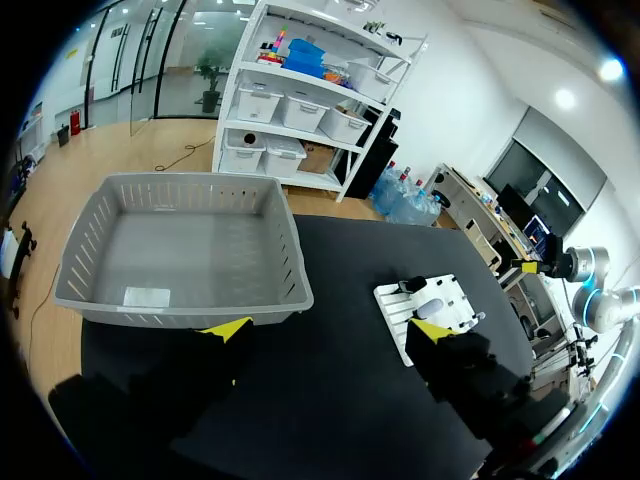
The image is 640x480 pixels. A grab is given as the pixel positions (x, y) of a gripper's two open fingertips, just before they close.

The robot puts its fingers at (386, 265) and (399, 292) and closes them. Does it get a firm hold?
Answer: No

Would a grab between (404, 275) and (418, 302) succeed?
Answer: Yes

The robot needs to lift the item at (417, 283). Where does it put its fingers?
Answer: [[387, 287], [420, 293]]

